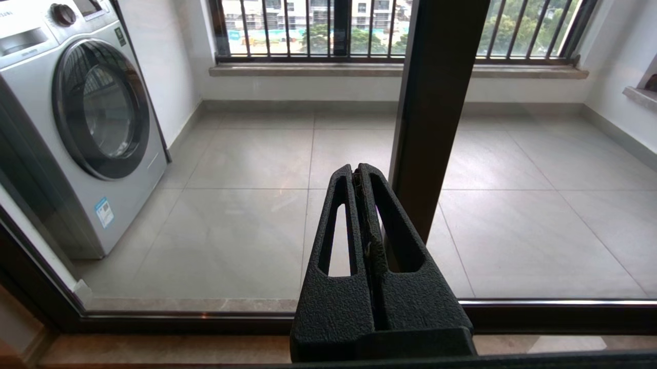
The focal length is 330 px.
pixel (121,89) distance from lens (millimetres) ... 1267
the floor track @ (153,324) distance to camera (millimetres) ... 1020
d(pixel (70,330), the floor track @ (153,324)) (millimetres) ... 265
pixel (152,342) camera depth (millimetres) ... 997
